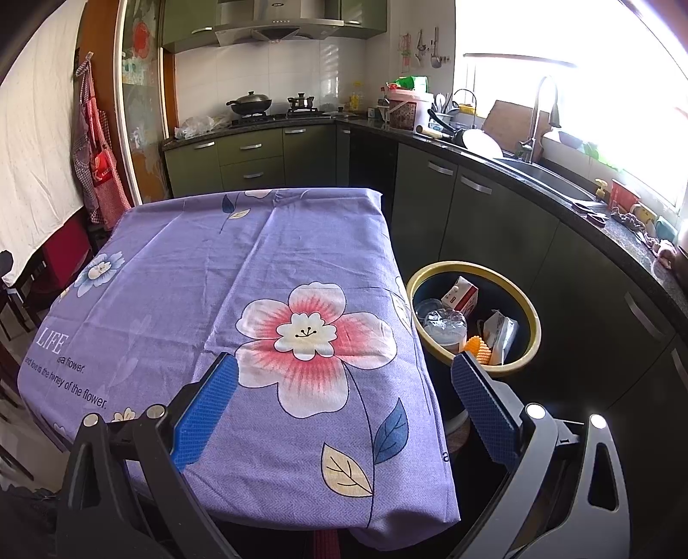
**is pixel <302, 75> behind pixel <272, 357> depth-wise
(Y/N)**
Y

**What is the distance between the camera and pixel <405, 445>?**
about 18.0 centimetres

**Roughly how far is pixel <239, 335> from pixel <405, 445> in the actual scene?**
about 19.5 centimetres

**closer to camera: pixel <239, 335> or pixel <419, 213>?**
pixel <239, 335>

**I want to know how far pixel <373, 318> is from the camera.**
about 28.5 centimetres

